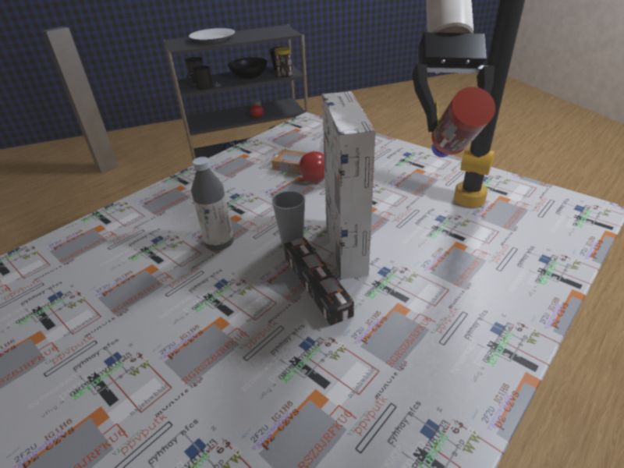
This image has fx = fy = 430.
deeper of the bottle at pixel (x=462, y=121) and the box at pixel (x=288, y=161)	box
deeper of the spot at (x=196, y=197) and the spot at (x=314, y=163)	spot at (x=314, y=163)
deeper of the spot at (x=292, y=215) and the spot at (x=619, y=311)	spot at (x=619, y=311)
